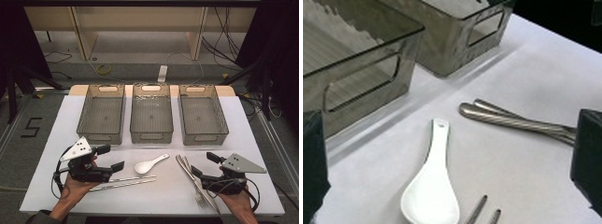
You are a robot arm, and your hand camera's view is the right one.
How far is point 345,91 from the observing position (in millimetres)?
325

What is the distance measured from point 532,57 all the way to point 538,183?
0.23 meters

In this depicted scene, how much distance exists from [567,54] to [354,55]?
1.232 ft

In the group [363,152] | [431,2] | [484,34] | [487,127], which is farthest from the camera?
[431,2]

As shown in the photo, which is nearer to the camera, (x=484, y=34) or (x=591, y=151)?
(x=591, y=151)

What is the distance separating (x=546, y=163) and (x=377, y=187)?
162mm

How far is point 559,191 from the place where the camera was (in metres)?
0.30

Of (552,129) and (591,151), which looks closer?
(591,151)

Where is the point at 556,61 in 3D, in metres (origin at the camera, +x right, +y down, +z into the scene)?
(0.149, -0.072, 0.491)

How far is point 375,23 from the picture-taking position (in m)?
0.34

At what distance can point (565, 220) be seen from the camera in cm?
27.8

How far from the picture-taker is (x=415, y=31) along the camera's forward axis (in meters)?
0.29

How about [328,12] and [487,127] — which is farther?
[328,12]

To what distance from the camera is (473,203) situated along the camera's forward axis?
0.27 metres

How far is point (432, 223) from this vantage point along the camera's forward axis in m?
0.23

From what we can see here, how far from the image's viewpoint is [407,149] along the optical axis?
0.29m

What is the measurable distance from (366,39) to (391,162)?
155 mm

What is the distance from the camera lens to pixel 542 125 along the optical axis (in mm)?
349

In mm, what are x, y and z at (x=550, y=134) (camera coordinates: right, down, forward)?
(99, 22, 348)

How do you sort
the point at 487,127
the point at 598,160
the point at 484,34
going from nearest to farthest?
1. the point at 598,160
2. the point at 487,127
3. the point at 484,34

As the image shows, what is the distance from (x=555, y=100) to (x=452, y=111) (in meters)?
0.14

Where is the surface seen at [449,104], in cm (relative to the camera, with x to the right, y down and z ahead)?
(-0.4, -0.7, 35.3)
